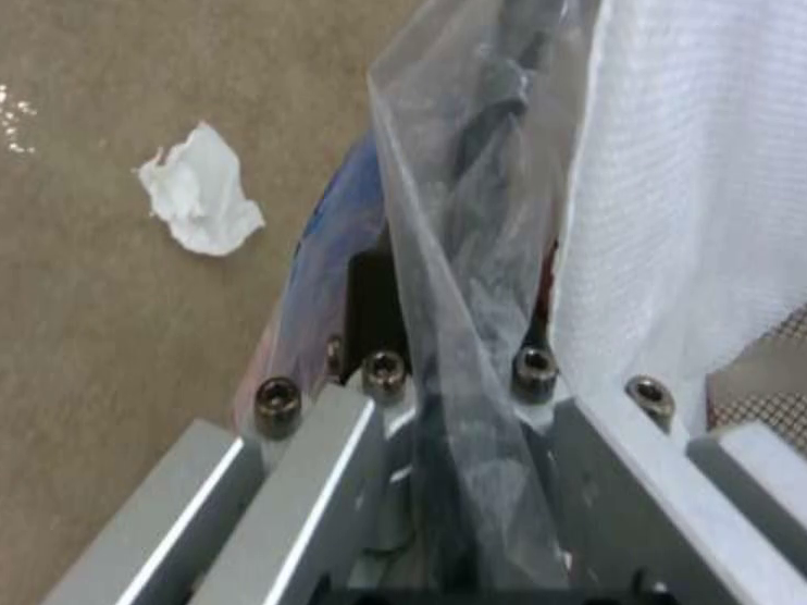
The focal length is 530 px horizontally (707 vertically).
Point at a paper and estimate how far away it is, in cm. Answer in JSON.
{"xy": [193, 186], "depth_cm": 48.2}
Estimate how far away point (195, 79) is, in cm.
55.0
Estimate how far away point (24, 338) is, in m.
0.417
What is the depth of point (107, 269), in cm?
45.4
